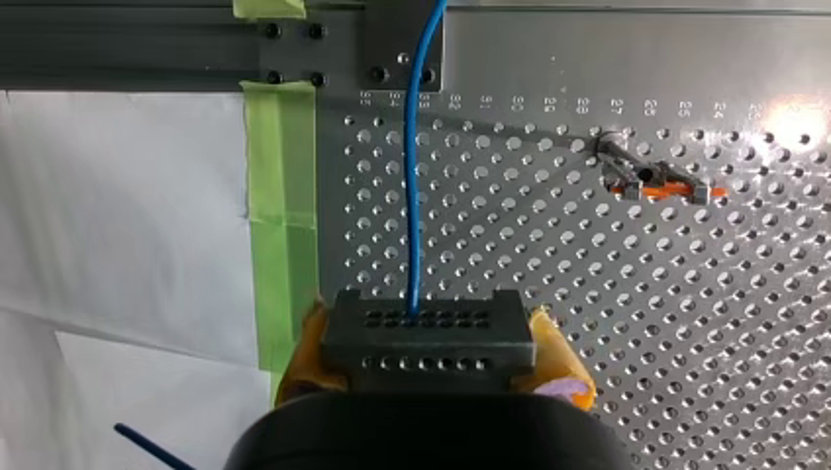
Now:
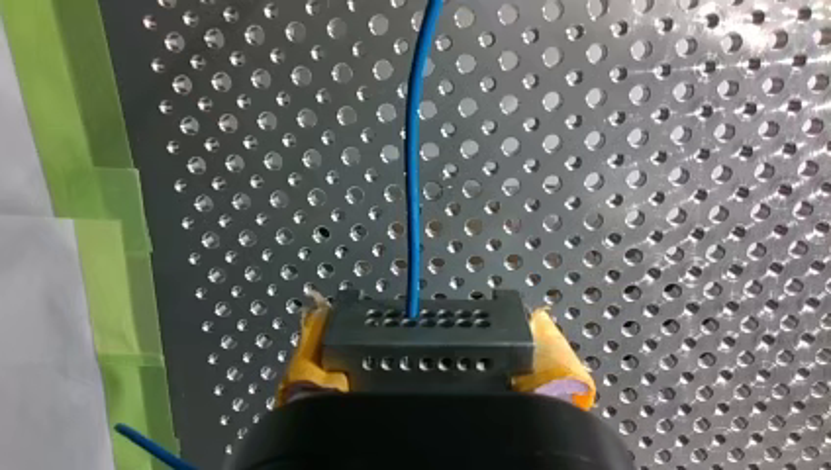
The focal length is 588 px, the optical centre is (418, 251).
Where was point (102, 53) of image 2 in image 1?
[314, 276]
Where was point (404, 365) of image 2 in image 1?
moved
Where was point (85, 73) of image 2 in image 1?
[300, 286]
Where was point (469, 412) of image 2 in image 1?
on the gripper
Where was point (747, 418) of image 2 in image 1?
out of view
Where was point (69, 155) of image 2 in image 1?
[278, 333]
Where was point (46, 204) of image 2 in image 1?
[254, 360]
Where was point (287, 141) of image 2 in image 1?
hidden
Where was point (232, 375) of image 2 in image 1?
out of view
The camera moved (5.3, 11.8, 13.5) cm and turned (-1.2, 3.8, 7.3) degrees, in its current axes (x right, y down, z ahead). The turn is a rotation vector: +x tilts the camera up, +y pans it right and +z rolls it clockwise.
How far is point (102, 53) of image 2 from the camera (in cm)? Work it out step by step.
Match in image 1: (314, 276)
Lens distortion: small
With the camera's turn undone = (314, 276) rotated by (1.2, -3.8, -7.3) degrees = (277, 280)
Disparity in y = 280 - 53 = 227 px
Pixels from centre = 280 - 251 = 29 px
Depth = (focal length · move down - pixels from centre · move ahead) / disparity = (588 · 11.8 - 29 · 13.5) / 227 = (6938.4 - 391.5) / 227 = 6546.9 / 227 = 28.8 cm
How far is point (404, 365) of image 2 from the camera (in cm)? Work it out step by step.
Match in image 1: it moved, so can't triangulate
Estimated depth ≈ 11.6 cm
